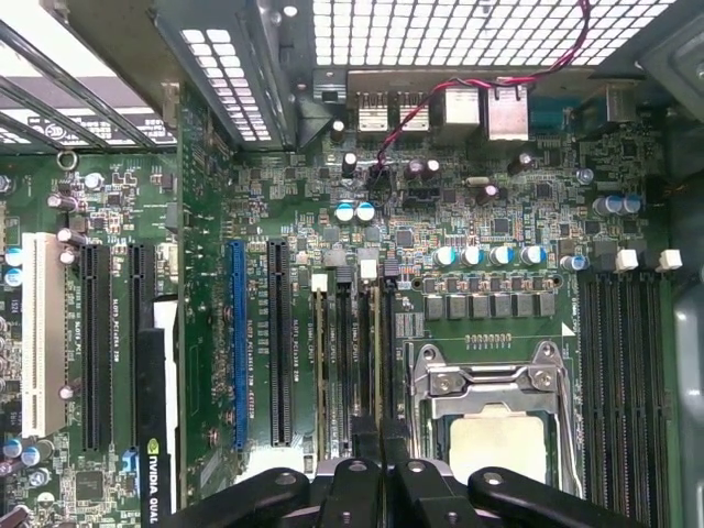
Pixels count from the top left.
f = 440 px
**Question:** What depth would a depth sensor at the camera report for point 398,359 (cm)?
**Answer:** That's 20.1 cm.

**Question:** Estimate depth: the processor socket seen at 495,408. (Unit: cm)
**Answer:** Its depth is about 19.5 cm.

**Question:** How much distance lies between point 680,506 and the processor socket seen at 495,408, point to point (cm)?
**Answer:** About 10.0 cm apart.

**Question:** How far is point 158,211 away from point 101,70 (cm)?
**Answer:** Around 8.0 cm, point to point.

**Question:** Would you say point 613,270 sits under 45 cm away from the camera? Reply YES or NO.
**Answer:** YES

